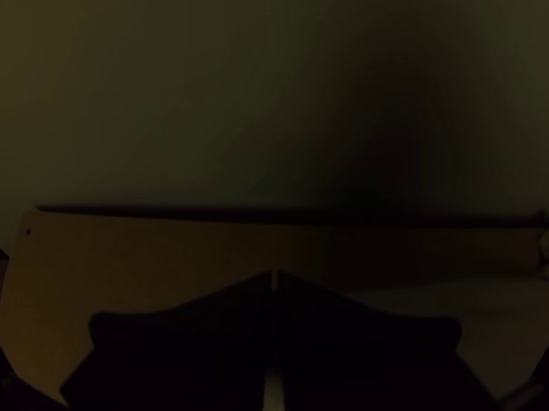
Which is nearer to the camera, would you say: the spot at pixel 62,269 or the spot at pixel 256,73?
the spot at pixel 256,73

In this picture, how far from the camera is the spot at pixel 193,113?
0.156 metres

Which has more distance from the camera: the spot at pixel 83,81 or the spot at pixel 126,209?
the spot at pixel 126,209

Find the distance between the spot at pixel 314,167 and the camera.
0.205 metres

